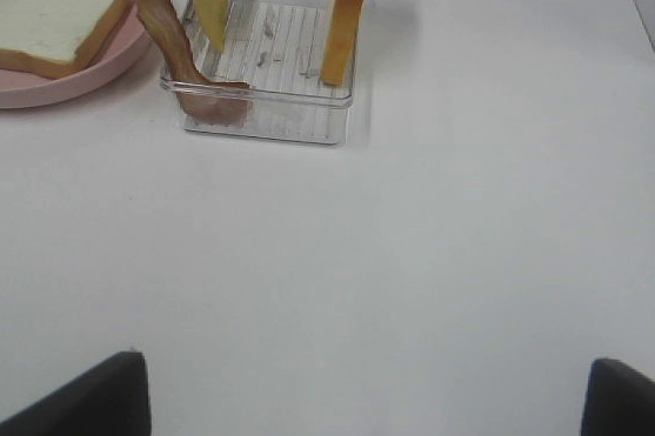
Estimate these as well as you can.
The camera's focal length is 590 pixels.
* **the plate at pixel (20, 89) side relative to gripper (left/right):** left
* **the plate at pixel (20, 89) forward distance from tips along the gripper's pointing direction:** 12.8 inches
